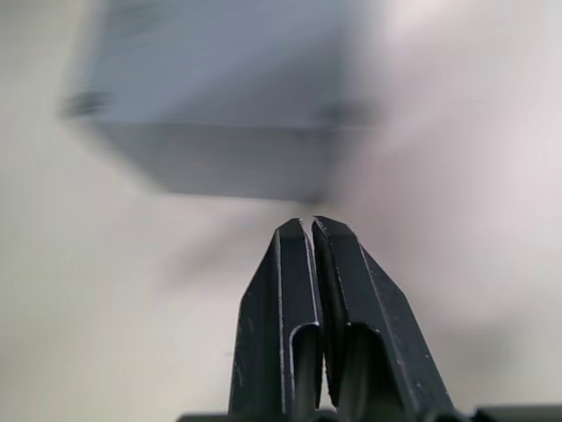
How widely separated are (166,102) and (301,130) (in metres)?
0.037

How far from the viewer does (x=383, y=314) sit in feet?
0.205

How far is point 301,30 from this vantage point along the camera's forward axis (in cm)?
8.5

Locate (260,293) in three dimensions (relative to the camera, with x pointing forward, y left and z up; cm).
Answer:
(6.6, 0.4, -1.6)

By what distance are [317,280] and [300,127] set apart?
0.121 ft

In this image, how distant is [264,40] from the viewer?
0.087 meters

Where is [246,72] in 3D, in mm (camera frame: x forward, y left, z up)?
(90, 9, 36)

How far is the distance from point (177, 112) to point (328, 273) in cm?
5.6

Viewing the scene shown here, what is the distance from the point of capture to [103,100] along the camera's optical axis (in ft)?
0.287

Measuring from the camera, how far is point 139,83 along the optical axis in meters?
0.094

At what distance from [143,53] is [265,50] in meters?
0.035

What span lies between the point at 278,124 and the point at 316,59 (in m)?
0.021

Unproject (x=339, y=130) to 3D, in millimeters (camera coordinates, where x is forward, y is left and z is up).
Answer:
(88, -15, 20)

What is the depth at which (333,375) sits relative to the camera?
6.7cm

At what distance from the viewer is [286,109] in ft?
0.278

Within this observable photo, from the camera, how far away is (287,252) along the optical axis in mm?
75

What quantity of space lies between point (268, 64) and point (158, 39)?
0.107 feet

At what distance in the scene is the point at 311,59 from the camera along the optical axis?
0.088 metres
